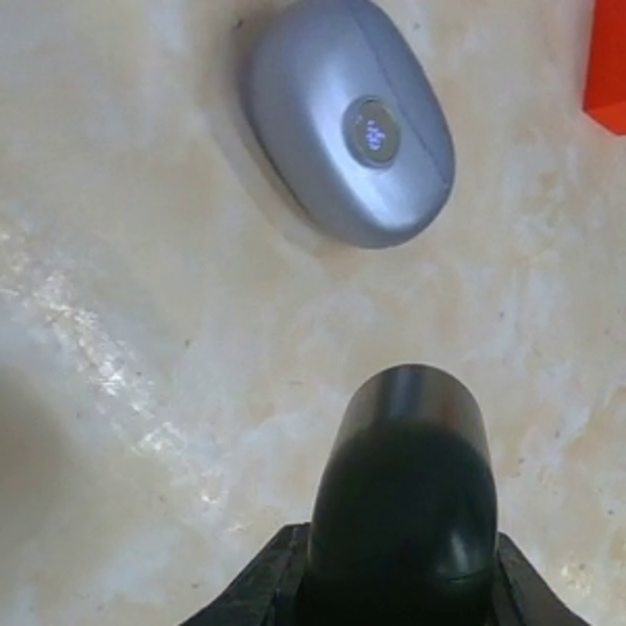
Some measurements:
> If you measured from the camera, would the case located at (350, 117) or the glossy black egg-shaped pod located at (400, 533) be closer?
The glossy black egg-shaped pod
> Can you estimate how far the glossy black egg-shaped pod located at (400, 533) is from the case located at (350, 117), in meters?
0.137 meters
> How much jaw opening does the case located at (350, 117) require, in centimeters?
4.6 centimeters
